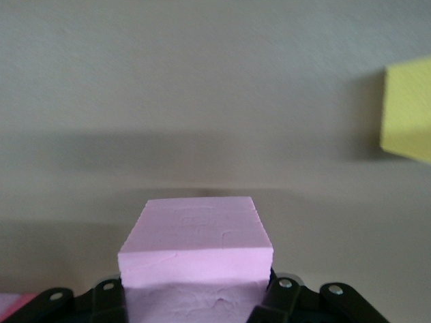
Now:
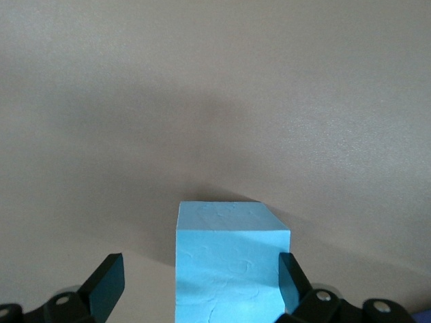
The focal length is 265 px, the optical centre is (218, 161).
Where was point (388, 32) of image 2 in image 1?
out of view
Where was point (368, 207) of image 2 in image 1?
out of view
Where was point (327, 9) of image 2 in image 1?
out of view
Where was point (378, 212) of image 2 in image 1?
out of view
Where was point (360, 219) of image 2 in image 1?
out of view
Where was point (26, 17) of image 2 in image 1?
out of view
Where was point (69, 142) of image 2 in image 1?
out of view
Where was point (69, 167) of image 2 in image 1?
out of view
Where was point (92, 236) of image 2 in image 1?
out of view
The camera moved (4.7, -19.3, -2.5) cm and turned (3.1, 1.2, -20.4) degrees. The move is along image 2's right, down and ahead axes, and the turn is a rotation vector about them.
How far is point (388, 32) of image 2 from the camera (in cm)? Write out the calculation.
In image 1: out of view, so can't triangulate
Estimated depth ≈ 17.3 cm
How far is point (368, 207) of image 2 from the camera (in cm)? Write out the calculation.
In image 1: out of view, so can't triangulate
Estimated depth ≈ 19.2 cm
